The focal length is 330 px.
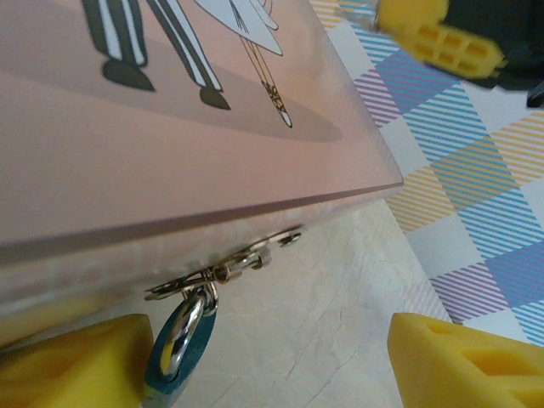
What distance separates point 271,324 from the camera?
0.562ft

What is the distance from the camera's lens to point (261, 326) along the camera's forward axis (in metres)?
0.164

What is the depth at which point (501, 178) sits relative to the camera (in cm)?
48.6

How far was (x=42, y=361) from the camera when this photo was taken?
0.069 meters

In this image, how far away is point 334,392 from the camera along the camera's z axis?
0.187 meters

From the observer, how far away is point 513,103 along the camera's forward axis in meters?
0.459

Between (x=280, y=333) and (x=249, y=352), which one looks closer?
(x=249, y=352)

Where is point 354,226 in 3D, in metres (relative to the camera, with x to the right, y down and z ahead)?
(0.089, 0.022, 0.339)

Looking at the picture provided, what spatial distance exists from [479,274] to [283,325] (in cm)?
48.4

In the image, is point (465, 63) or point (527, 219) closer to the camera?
point (465, 63)

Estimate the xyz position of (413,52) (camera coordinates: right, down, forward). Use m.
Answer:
(0.079, -0.083, 0.179)

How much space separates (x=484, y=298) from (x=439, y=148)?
0.255 m

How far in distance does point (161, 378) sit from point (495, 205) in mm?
562

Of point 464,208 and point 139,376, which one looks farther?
point 464,208

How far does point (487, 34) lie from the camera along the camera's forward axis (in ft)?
0.462

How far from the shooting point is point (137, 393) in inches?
3.30

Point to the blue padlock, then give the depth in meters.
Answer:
[177, 370], 0.074 meters

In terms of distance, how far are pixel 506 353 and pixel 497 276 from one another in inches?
21.81
